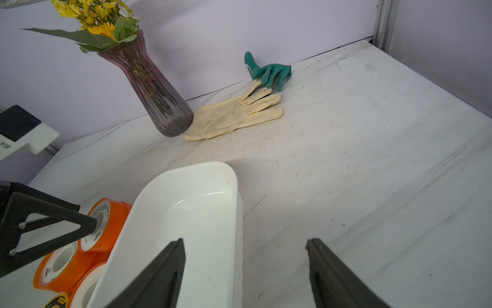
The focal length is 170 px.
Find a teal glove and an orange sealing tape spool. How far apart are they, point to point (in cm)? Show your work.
Teal glove: pixel (272, 69), depth ≈ 43.0 cm
Orange sealing tape spool: pixel (108, 211), depth ≈ 25.9 cm
Gap in the image plane ≈ 38.8 cm
Depth gap = 43.0 - 25.9 = 17.1 cm
Straight-line distance = sqrt(gap in the image plane^2 + depth gap^2) = sqrt(38.8^2 + 17.1^2) = 42.4 cm
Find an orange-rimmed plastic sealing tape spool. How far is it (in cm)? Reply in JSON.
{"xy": [64, 266], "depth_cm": 24.9}
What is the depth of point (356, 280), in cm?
6.5
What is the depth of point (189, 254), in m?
0.247
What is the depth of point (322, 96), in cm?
38.3
